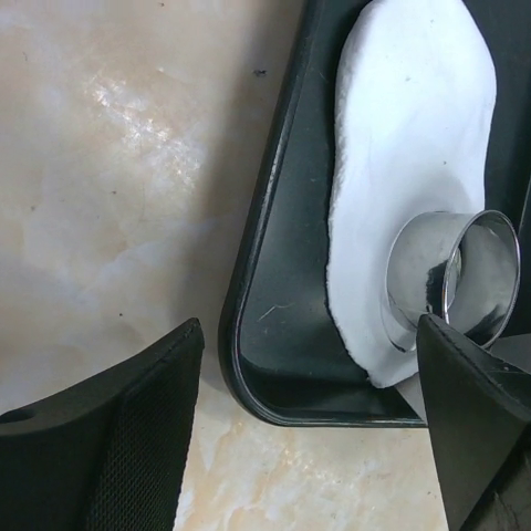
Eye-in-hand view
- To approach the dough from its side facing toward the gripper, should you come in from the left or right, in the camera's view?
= left
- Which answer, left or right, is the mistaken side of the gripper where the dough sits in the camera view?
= left
